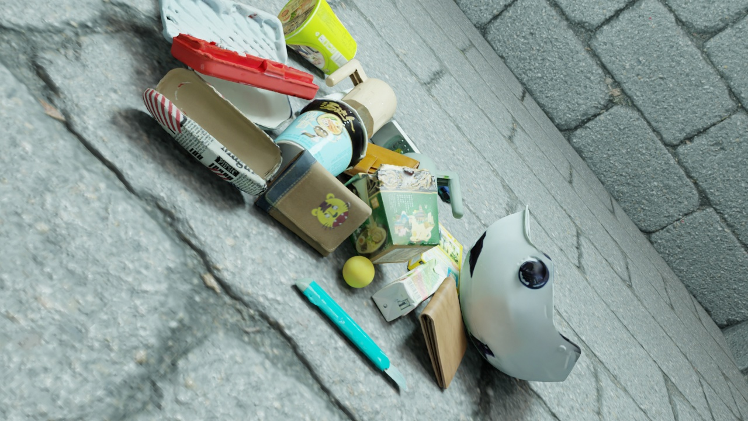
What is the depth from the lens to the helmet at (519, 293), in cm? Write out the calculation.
Opposite edges: (507, 215), (560, 381)
True size across the line of sight ≈ 26.3 cm
Apparent size = sqrt((560 - 507)^2 + (381 - 215)^2) = 174 px
Focal length ≈ 540 px
Distance = focal length * true size / apparent size = 540 * 26.3 / 174 = 81.6 cm
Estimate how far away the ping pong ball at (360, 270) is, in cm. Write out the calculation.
Opposite edges: (342, 272), (375, 272)
True size across the line of sight ≈ 4.1 cm
Apparent size = 375 - 342 = 33 px
Distance = focal length * true size / apparent size = 540 * 4.1 / 33 = 67.1 cm
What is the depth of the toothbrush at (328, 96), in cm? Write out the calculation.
Opposite edges: (296, 114), (352, 87)
True size across the line of sight ≈ 10.6 cm
Apparent size = sqrt((352 - 296)^2 + (114 - 87)^2) = 62 px
Distance = focal length * true size / apparent size = 540 * 10.6 / 62 = 92.3 cm
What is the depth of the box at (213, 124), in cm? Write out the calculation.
Opposite edges: (146, 88), (265, 190)
True size across the line of sight ≈ 17.3 cm
Apparent size = sqrt((265 - 146)^2 + (190 - 88)^2) = 157 px
Distance = focal length * true size / apparent size = 540 * 17.3 / 157 = 59.5 cm
